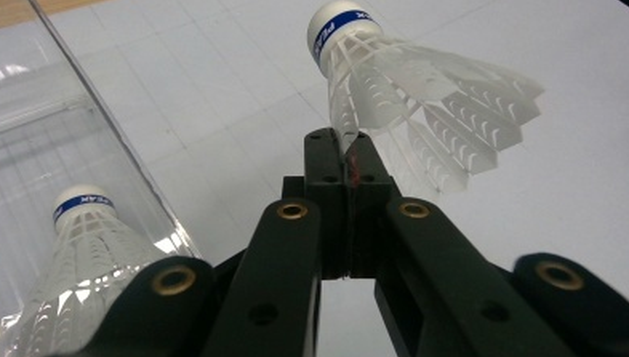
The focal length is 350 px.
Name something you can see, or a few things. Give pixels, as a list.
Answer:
- white shuttlecock [408, 84]

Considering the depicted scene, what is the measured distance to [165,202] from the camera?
20.1 centimetres

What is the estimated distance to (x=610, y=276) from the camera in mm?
222

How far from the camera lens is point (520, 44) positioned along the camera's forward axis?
326mm

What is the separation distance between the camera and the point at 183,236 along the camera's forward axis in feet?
0.63

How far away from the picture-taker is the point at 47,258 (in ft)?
0.58

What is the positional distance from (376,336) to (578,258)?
0.491 feet

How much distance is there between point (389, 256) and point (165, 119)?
19.6 centimetres

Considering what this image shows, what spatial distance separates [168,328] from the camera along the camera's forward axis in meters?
0.05

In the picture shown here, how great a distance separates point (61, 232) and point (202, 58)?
157 millimetres

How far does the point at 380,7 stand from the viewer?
0.32 m

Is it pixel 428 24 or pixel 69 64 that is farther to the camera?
pixel 428 24

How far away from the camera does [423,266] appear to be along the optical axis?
62mm

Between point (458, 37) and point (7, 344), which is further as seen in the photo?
point (458, 37)

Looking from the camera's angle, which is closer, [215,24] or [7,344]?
[7,344]

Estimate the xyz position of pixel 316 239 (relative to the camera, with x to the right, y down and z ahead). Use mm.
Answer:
(0, 12, 71)

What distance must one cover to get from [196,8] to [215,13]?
0.052 feet

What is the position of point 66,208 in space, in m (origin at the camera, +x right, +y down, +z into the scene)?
(-0.114, 0.014, 0.158)
